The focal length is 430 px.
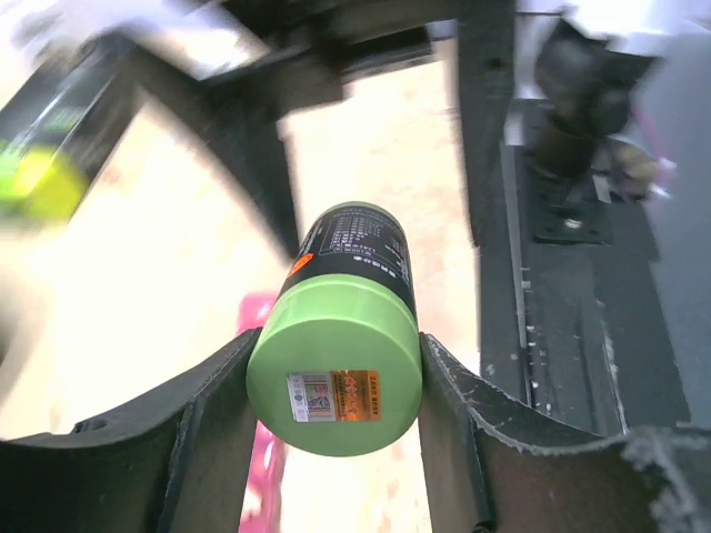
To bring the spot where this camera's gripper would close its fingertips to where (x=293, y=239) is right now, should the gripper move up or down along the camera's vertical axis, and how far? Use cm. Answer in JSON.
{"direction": "up", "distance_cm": 4.0}

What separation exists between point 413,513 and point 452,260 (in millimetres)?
212

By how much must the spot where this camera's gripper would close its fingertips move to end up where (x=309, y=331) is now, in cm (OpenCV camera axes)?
(-0.5, -0.9, -3.8)

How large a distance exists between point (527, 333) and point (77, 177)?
465 millimetres

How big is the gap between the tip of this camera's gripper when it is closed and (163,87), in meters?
0.112

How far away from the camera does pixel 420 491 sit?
304 mm

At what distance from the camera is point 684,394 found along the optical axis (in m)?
0.324

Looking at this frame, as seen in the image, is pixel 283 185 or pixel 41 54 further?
pixel 41 54

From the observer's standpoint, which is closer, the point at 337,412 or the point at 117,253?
the point at 337,412

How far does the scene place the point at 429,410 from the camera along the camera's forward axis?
107 mm

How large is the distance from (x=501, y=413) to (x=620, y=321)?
0.336m

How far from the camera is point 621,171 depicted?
441mm

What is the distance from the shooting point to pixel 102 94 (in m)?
0.469

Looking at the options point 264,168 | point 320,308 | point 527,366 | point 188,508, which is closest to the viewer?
point 188,508

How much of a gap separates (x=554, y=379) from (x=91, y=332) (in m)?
0.391

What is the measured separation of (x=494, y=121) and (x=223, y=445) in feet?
0.436

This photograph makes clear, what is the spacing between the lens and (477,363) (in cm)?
35.2

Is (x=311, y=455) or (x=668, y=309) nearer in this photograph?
(x=311, y=455)

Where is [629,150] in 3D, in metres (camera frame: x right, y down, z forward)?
(0.283, -0.127, 0.455)

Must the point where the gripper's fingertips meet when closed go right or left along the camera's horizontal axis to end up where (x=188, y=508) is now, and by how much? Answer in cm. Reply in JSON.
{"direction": "left", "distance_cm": 2.4}

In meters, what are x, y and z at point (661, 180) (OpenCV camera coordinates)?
(0.302, -0.091, 0.433)

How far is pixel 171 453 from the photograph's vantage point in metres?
0.073

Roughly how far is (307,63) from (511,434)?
16.2cm

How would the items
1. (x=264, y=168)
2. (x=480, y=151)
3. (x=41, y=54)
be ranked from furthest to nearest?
(x=41, y=54) > (x=264, y=168) > (x=480, y=151)

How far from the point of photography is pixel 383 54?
0.625 ft

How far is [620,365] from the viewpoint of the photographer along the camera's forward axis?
33.8 cm

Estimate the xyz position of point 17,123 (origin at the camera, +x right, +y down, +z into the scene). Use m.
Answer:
(-0.357, -0.151, 0.443)
